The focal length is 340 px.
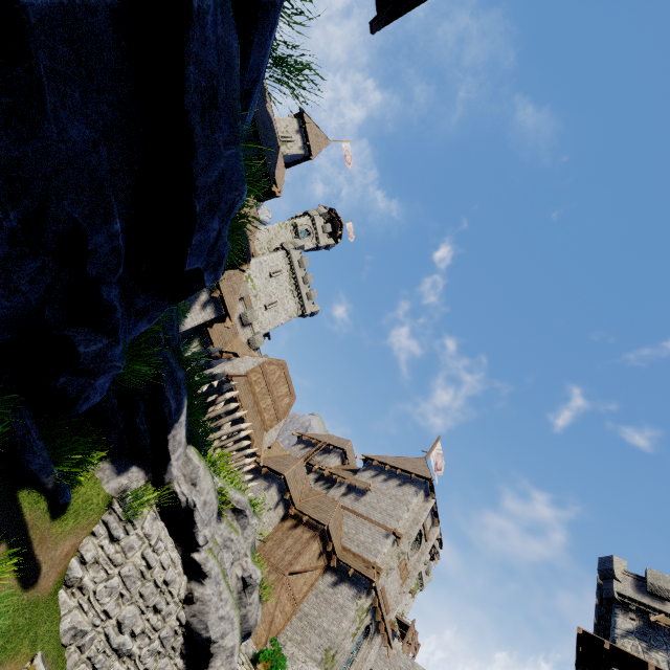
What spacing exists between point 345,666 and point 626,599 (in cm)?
2093

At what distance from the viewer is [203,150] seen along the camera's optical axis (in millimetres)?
2785

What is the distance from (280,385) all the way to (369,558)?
13175mm

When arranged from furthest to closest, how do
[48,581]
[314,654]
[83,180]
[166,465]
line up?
1. [314,654]
2. [166,465]
3. [48,581]
4. [83,180]

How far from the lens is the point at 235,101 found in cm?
288

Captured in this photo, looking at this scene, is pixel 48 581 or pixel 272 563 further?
pixel 272 563

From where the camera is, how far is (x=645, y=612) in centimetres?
2359

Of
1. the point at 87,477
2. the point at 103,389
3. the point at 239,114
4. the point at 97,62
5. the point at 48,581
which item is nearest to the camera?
the point at 97,62

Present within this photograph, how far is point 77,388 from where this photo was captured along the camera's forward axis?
5016mm

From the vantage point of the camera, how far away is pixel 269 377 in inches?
856

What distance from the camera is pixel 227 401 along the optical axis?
19.7m

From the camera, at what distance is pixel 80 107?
2.26 meters

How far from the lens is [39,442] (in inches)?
211

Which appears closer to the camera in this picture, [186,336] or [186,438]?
[186,438]

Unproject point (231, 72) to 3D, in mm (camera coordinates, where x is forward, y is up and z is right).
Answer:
(2730, 2137, -840)

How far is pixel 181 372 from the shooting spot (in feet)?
24.5

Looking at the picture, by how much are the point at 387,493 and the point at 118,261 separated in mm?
28480

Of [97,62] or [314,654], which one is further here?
[314,654]

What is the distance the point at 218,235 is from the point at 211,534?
996 cm

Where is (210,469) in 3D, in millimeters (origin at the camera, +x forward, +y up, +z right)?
(10398, -4176, -3851)

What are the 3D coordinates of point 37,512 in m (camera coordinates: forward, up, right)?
(5.93, -3.14, -5.28)

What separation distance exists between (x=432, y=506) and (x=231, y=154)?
30.9 m

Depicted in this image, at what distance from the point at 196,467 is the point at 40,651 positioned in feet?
13.2
